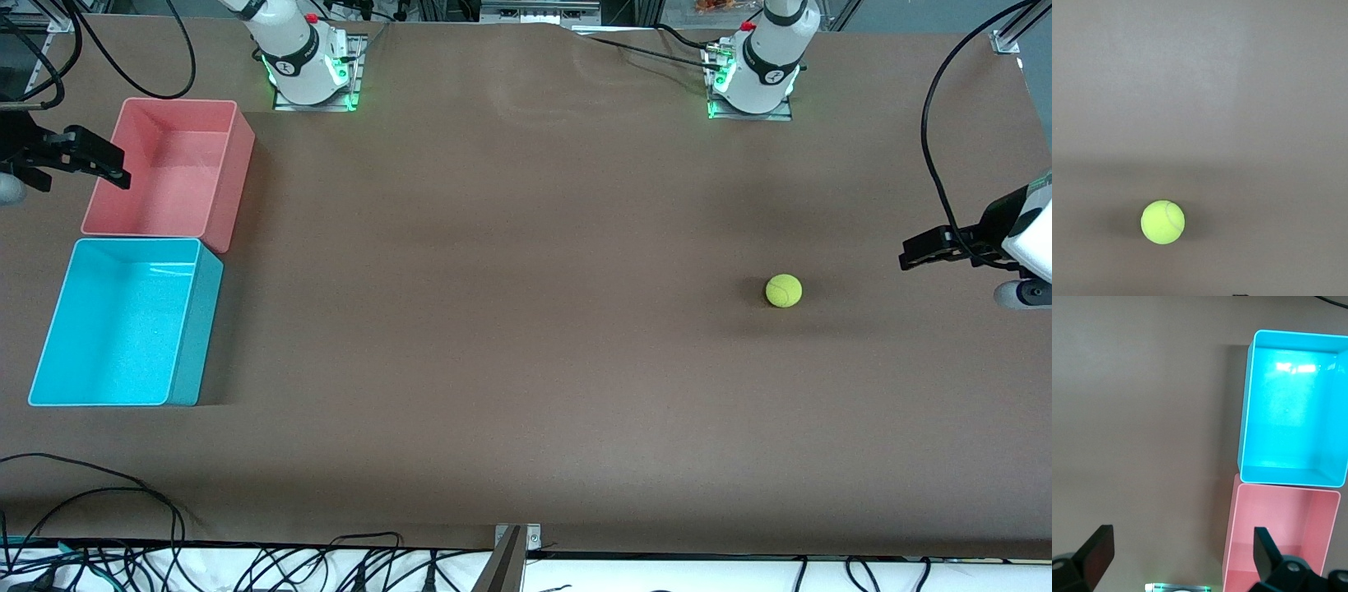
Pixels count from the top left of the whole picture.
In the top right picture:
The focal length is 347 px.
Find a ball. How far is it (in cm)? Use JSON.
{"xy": [1163, 221], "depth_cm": 47.3}
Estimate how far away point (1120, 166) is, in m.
0.53
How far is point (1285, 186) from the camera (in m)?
0.54
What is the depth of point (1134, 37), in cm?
49.4
